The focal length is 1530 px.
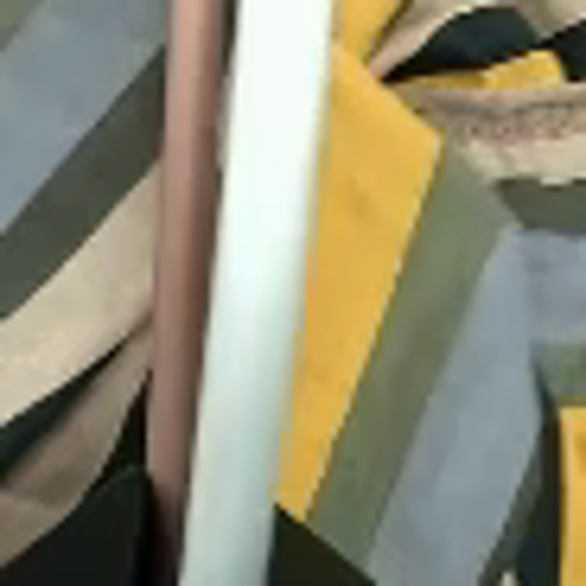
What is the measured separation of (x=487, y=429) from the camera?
0.847ft

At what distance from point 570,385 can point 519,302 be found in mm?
63

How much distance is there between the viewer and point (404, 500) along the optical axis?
25.3cm

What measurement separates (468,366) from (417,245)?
0.022 m

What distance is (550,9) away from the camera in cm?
33.9

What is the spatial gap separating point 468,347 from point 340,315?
25 mm

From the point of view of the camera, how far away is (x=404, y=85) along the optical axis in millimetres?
329

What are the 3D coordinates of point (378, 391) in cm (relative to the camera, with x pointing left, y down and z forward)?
(-1.4, 1.6, 25.3)

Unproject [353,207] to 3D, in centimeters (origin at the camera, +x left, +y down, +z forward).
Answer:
(-1.0, -1.4, 24.9)

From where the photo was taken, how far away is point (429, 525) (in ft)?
0.832

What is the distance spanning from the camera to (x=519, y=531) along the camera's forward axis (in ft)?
0.882

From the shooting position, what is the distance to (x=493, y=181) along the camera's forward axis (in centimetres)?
32.4

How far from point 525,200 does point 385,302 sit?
0.081m

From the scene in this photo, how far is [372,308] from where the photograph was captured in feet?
0.826

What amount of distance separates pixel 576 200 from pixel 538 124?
0.018 meters

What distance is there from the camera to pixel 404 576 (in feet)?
0.824

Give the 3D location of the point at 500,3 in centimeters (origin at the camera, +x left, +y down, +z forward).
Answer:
(-4.5, -6.3, 33.5)
